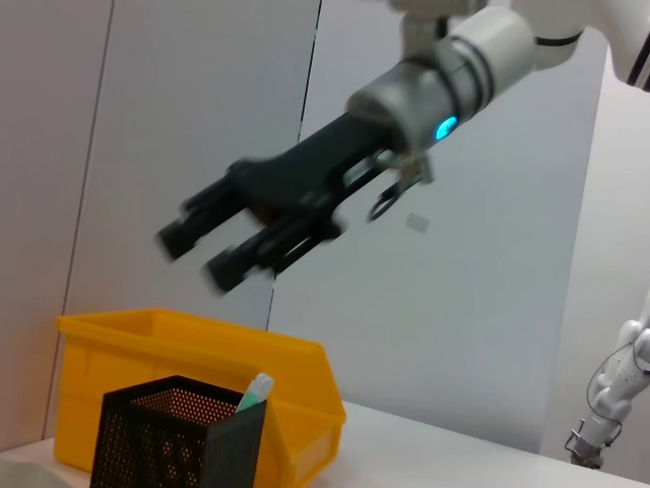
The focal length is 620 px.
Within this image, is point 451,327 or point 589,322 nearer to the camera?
point 451,327

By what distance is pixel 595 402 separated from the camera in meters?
1.802

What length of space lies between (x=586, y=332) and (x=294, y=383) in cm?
200.2

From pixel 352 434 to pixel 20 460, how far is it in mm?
348

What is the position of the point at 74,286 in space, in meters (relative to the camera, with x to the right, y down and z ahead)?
(-0.218, 0.036, 0.559)

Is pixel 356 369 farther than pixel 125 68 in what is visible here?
Yes

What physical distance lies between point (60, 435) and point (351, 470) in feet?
0.871

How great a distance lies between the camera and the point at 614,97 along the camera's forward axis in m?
2.269

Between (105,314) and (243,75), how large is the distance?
0.357m

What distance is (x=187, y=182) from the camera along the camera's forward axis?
0.688m

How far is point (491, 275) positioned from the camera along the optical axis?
822 mm

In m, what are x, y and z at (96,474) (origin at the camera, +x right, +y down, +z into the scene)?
(-0.125, 0.129, 0.354)

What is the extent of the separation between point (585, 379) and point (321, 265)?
5.761 ft

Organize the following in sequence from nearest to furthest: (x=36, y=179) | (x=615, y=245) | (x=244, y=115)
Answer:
1. (x=36, y=179)
2. (x=244, y=115)
3. (x=615, y=245)

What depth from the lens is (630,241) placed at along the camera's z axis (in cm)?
224.1

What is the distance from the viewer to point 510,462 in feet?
2.299

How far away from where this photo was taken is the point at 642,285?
2.226m

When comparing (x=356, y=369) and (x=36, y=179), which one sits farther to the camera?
(x=356, y=369)

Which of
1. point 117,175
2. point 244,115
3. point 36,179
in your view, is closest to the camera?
point 36,179

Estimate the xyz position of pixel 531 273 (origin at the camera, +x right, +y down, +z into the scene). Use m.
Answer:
(0.277, 0.036, 0.807)

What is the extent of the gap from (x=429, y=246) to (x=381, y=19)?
1.090 ft

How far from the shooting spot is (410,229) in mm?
856

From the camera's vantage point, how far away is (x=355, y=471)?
60.0cm
